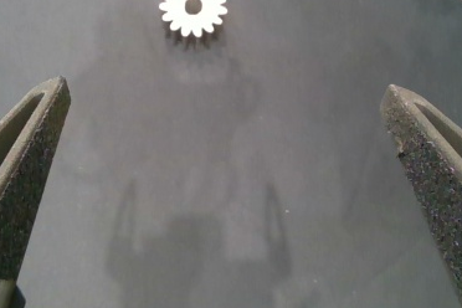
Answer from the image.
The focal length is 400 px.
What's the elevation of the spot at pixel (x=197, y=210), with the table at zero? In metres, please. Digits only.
0.00
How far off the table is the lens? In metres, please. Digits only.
0.31
